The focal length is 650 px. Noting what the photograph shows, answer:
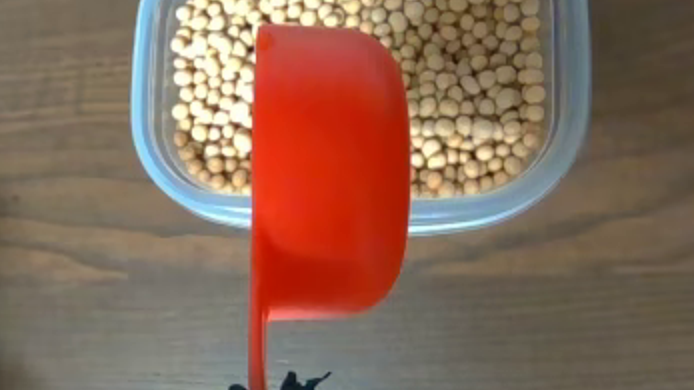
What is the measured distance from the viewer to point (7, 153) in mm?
322

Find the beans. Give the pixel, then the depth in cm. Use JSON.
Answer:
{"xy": [477, 59], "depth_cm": 24.6}

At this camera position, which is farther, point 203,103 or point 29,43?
point 29,43

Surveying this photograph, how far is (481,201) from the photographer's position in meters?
0.223

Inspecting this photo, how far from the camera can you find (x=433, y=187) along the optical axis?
0.786 feet

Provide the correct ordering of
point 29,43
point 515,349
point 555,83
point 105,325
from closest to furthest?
point 555,83, point 515,349, point 105,325, point 29,43

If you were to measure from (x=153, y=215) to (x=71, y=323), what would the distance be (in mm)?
69

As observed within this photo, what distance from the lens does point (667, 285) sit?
27.9cm

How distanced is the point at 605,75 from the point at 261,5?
14.8cm

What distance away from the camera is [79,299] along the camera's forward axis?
30.7 centimetres

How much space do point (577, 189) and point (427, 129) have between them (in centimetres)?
8.3

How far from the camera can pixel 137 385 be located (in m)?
0.298

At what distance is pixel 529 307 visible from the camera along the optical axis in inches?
11.17

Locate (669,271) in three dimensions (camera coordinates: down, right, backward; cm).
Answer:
(3.1, 12.7, -28.0)

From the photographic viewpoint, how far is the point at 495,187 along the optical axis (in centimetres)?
23.9

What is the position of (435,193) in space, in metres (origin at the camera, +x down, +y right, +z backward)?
(-0.001, 0.030, -0.239)

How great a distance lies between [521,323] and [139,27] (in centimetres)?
19.6

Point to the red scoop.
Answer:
[329, 159]

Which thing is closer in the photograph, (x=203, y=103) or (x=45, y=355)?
(x=203, y=103)
